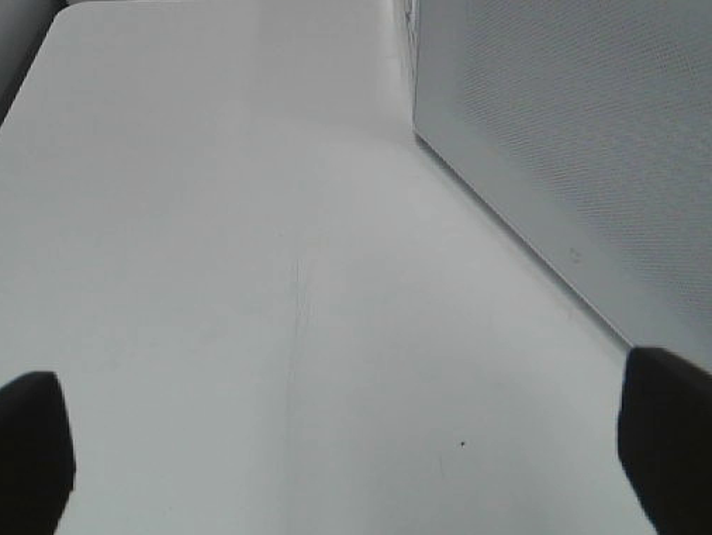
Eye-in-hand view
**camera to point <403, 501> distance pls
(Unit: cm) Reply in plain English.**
Measured from the camera, point <403, 501> is 36.9 cm away.

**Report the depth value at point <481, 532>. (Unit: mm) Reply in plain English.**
Seen from the camera, point <481, 532> lies at a depth of 358 mm.

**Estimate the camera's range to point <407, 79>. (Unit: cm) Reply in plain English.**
Along the camera's viewing axis, point <407, 79> is 59.2 cm out.

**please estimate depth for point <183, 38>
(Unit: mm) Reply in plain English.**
From the lens, point <183, 38> is about 643 mm away.

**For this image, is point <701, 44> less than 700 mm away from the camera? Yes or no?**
Yes

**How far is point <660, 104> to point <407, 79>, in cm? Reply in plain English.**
Going straight from point <660, 104> to point <407, 79> covers 30.4 cm.

